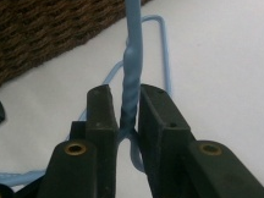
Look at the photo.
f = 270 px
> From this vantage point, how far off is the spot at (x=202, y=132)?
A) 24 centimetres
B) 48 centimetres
A) 24 centimetres
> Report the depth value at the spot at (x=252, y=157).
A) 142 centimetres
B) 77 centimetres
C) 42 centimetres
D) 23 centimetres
D) 23 centimetres
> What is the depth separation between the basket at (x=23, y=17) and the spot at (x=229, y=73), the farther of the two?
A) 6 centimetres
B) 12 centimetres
A) 6 centimetres
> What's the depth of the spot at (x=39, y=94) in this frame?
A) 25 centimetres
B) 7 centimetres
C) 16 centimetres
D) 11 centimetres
A) 25 centimetres
